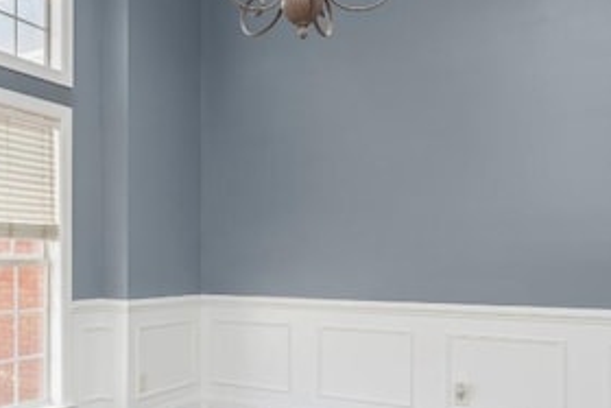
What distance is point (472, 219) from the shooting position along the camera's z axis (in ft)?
14.0

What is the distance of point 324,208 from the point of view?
4656 millimetres

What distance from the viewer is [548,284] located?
405 cm

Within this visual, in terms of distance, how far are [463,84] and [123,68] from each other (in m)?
2.17

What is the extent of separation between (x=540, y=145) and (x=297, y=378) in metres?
2.14

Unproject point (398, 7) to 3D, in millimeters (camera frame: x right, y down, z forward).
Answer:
(551, -1250, 4545)

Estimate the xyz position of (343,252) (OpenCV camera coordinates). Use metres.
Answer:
(0.23, 0.35, 4.56)

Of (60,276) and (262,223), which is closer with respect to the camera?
(60,276)

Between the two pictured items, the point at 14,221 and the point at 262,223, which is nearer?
the point at 14,221

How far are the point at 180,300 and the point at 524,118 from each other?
8.31 feet

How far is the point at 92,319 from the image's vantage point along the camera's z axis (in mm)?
4062

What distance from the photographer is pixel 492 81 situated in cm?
429

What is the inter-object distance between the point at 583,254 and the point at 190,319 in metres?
2.61

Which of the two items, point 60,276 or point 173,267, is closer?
point 60,276

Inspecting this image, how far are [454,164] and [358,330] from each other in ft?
4.05

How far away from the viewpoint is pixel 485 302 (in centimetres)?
418

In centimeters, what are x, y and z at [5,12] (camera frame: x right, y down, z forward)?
(-177, -113, 364)

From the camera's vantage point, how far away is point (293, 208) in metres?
4.74

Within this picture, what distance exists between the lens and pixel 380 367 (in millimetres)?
4340

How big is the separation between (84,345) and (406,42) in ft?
9.54

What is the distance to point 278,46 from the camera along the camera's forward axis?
4866mm
